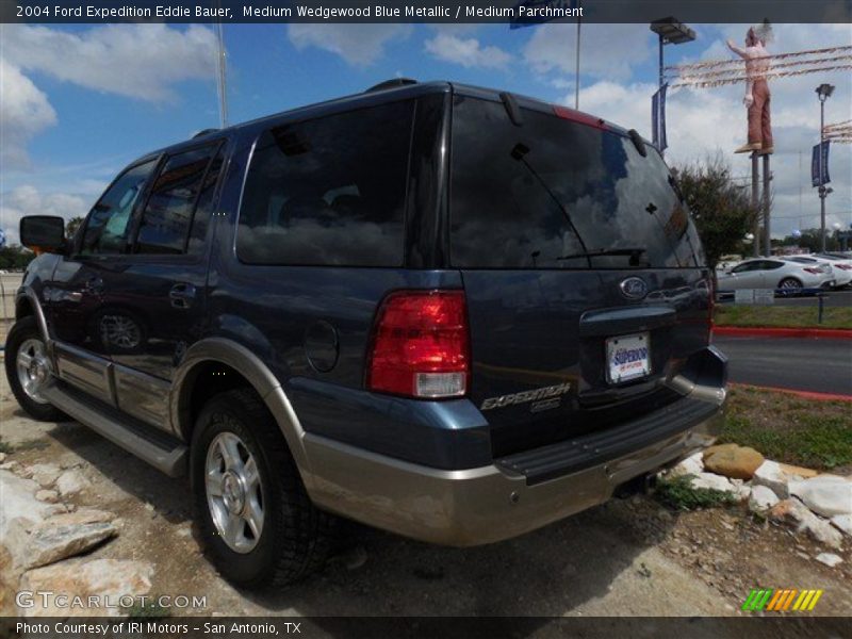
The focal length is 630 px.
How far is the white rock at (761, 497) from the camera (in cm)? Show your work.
Opposite edges: (747, 500), (779, 500)
True span ≈ 17.5 cm
Apparent span = 779 - 747 = 32 px
Distance = focal length × true span / apparent span = 630 × 17.5 / 32 = 344.5 cm
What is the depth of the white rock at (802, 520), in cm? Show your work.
Opposite edges: (772, 507), (842, 546)
True span ≈ 41.7 cm
Apparent span = √((842 - 772)² + (546 - 507)²) = 80 px
Distance = focal length × true span / apparent span = 630 × 41.7 / 80 = 328.4 cm
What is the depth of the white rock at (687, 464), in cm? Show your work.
Opposite edges: (669, 475), (703, 455)
True span ≈ 25.0 cm
Apparent span = √((703 - 669)² + (475 - 455)²) = 39 px
Distance = focal length × true span / apparent span = 630 × 25.0 / 39 = 403.8 cm
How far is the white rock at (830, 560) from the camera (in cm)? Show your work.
Opposite edges: (817, 554), (840, 564)
True span ≈ 12.1 cm
Apparent span = √((840 - 817)² + (564 - 554)²) = 25 px
Distance = focal length × true span / apparent span = 630 × 12.1 / 25 = 304.9 cm
